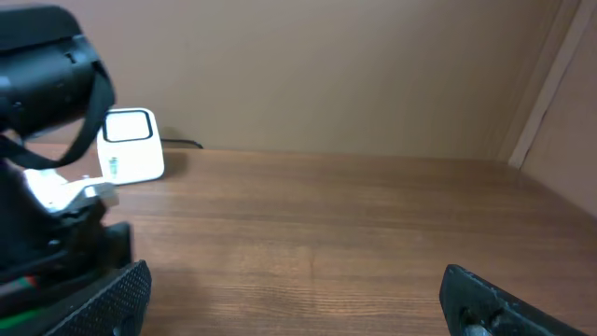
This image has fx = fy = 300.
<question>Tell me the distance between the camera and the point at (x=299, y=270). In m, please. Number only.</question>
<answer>0.34</answer>
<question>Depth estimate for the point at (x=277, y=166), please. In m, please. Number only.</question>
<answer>0.57</answer>
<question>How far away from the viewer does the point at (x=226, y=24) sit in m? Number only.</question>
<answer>0.53</answer>
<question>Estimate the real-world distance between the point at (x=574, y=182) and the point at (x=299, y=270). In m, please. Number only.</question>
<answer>0.54</answer>
